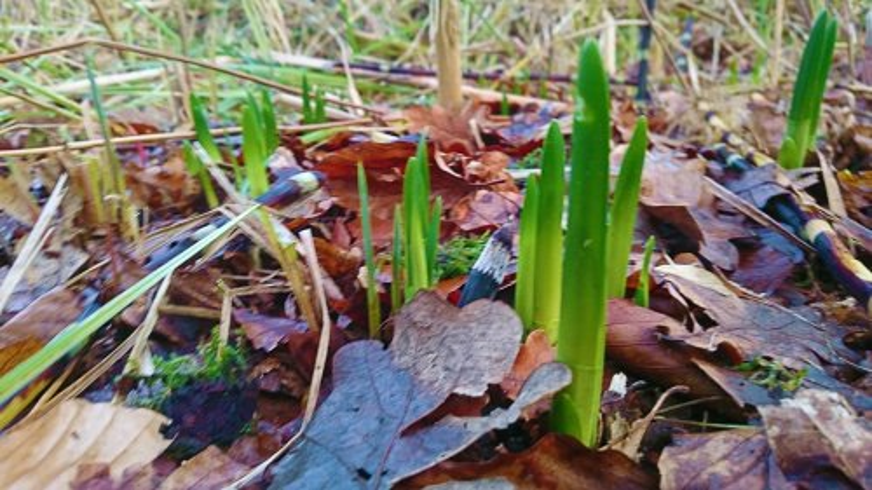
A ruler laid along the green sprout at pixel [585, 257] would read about 96 mm.
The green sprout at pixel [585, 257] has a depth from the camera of 277 mm.
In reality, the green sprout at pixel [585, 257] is 10 mm wide.
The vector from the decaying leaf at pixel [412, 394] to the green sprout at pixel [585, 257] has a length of 65 mm.
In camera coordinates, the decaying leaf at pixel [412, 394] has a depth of 311 mm.
